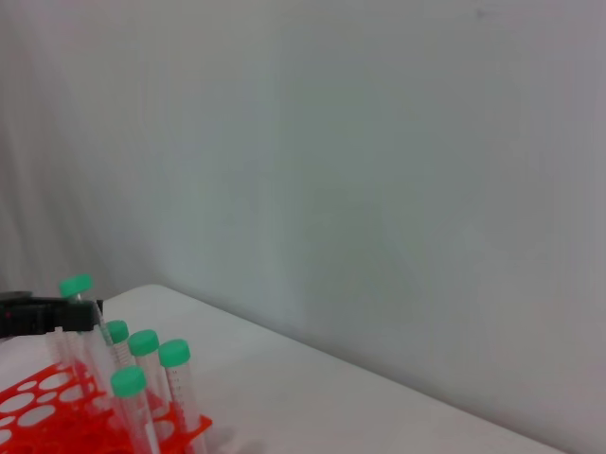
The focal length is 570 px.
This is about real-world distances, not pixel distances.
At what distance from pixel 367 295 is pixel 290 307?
0.115m

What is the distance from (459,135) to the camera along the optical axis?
16.00 inches

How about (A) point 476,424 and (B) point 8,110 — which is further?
(B) point 8,110

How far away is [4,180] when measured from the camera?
1.086 m

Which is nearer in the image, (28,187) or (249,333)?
(249,333)

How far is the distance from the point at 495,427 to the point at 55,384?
1.176 feet

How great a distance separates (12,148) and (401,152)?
815mm

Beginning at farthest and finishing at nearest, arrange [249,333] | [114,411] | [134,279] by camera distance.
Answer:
[134,279] → [249,333] → [114,411]

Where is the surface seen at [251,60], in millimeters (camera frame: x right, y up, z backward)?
(-53, 153, -523)

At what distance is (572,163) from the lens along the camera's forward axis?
1.186ft

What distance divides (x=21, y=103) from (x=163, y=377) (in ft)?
2.296

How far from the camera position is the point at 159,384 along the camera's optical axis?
0.398m

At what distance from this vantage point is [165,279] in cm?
78.0

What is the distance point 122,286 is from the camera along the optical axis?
882 millimetres

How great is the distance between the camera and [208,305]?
2.298 ft

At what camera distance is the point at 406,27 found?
40.6 cm

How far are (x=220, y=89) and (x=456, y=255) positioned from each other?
0.285 metres

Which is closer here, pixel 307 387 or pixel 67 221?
pixel 307 387

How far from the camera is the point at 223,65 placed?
551 mm

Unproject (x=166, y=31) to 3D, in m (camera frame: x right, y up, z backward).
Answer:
(-0.148, 0.204, -0.597)

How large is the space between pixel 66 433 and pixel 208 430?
113 millimetres

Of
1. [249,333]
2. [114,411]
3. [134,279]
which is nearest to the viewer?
[114,411]

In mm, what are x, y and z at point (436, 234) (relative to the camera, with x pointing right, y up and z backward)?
(99, -4, -447)
